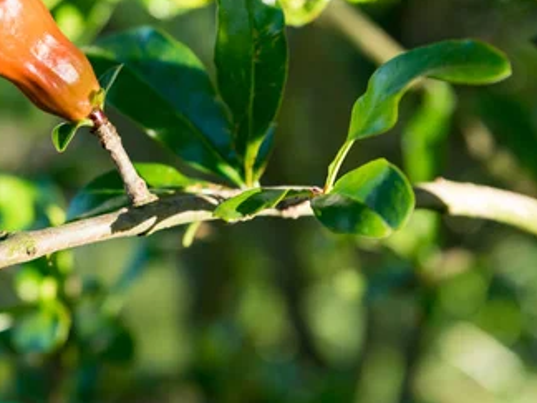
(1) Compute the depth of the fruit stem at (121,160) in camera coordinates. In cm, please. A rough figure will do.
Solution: 27 centimetres
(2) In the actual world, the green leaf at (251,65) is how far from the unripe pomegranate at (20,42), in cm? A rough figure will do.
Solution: 5 centimetres
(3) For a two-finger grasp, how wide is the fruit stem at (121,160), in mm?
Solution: 3 millimetres
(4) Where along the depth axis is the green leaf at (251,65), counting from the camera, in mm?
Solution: 296 millimetres
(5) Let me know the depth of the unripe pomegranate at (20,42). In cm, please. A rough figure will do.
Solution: 27 centimetres
